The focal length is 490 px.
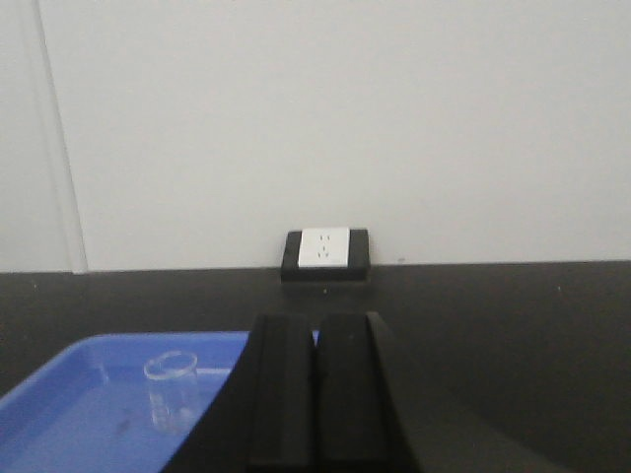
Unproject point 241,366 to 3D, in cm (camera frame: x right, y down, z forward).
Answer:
(-1.4, 2.8, 9.3)

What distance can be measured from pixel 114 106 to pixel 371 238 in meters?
0.525

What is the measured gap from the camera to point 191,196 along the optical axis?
0.913 m

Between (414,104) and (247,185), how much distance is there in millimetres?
325

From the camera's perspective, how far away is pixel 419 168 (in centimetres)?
83.9

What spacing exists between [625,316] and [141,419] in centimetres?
56.7

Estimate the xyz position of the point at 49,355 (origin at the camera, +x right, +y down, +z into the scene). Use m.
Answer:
(-0.333, 0.171, 0.619)

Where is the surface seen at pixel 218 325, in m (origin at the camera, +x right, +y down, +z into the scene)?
(-0.133, 0.146, 0.672)

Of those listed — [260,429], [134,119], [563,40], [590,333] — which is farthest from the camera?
[134,119]

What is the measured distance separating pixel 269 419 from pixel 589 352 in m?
0.552

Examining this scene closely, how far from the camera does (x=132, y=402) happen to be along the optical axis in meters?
0.499

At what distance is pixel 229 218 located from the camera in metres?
0.910

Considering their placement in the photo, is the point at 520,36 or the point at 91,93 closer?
the point at 520,36

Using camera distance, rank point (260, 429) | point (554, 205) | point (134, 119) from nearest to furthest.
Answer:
point (260, 429) < point (554, 205) < point (134, 119)

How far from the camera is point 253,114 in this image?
86.3 cm

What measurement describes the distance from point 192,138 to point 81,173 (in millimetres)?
236

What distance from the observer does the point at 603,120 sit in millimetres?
782

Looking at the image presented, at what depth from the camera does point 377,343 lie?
3.96 inches

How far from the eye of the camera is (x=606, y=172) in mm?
797

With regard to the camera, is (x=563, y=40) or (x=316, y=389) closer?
(x=316, y=389)

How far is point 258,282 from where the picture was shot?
2.730ft

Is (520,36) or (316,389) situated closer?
(316,389)

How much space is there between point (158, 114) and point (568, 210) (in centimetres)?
73.0
